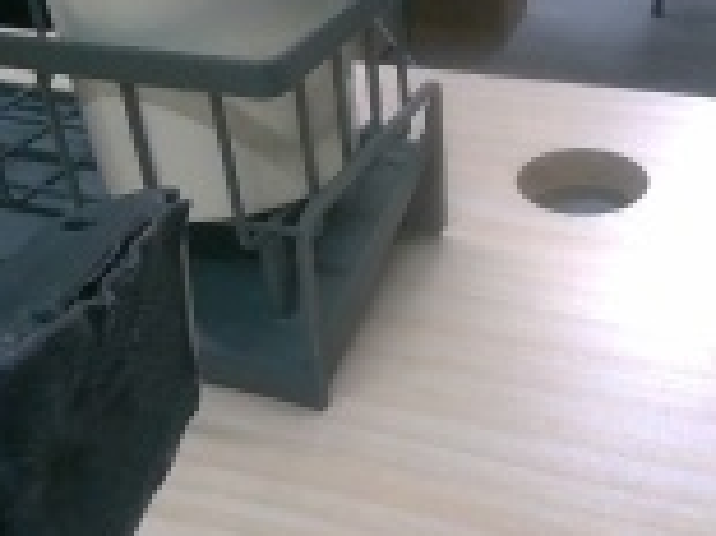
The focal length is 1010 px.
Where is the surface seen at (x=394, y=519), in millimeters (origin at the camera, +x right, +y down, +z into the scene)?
(10, 61, 255)

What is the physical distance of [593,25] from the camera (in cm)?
217.2

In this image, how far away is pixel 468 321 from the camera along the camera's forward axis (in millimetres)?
316

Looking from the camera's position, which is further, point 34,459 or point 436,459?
point 436,459

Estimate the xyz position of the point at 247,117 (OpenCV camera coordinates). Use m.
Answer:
(-0.028, -0.039, 0.264)

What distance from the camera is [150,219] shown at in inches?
3.81

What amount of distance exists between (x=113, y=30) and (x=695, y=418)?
0.603ft

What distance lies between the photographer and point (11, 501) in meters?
0.073

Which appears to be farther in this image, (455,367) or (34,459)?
(455,367)

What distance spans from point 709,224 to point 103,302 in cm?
29.9

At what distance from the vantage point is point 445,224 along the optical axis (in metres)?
0.363

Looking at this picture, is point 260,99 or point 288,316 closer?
point 260,99

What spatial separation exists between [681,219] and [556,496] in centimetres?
13.9

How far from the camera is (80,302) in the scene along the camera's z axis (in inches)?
3.26

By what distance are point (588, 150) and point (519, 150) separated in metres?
0.028

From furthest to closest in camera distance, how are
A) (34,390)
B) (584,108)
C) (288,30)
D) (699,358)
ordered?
(584,108) > (699,358) > (288,30) > (34,390)

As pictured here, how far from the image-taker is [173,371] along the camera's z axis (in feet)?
0.329

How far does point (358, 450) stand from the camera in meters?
0.276

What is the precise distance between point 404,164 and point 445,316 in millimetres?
51

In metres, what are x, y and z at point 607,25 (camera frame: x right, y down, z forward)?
(0.559, -0.543, 2.166)

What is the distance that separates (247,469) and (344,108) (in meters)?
0.100

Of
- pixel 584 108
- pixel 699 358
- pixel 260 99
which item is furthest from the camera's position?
pixel 584 108

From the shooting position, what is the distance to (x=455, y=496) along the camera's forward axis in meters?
0.259
